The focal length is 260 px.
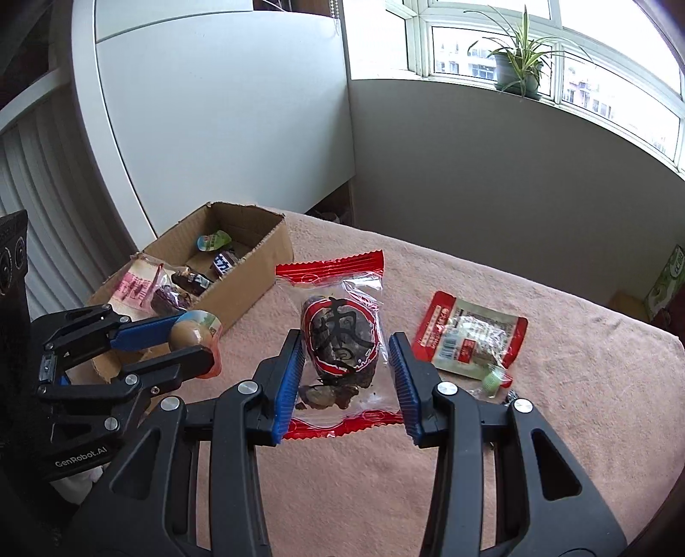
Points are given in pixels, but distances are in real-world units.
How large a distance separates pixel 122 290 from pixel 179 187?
0.22m

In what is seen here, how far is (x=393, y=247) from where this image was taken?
327mm

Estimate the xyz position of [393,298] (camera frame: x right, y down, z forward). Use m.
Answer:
(0.051, 0.029, 0.268)

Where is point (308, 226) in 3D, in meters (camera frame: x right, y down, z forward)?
(-0.051, -0.064, 0.376)

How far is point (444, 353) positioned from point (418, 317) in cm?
4.8

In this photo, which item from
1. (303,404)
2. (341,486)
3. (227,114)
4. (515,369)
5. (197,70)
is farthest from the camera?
(227,114)

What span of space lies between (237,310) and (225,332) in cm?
2.7

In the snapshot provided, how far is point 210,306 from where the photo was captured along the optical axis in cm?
21.7

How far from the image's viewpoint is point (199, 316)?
0.13 m

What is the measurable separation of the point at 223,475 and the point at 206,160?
18.56 inches

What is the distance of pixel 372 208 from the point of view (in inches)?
34.43

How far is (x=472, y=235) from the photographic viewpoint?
2.371 feet

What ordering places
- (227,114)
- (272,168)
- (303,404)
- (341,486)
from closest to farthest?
(303,404), (341,486), (227,114), (272,168)

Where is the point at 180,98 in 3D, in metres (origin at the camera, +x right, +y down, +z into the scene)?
(-0.258, -0.273, 0.293)

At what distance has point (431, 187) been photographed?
70.8cm

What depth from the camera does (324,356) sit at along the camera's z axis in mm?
96

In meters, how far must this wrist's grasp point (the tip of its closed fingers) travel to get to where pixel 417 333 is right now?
0.12

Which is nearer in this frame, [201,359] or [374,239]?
[201,359]

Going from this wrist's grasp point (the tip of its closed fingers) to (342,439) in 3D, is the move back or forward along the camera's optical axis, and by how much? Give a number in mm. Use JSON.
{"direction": "forward", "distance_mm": 39}

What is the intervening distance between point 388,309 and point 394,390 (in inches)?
6.43

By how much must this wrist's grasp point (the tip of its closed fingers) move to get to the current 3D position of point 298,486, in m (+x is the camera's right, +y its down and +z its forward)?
(-0.034, 0.119, 0.011)

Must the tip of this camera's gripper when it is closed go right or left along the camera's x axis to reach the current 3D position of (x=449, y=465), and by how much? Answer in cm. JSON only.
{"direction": "right", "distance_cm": 2.4}

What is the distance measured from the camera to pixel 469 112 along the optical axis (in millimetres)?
514

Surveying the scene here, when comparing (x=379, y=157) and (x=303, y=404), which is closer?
(x=303, y=404)

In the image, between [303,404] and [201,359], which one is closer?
[303,404]

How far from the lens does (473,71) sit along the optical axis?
92.3cm

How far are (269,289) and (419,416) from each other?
251 millimetres
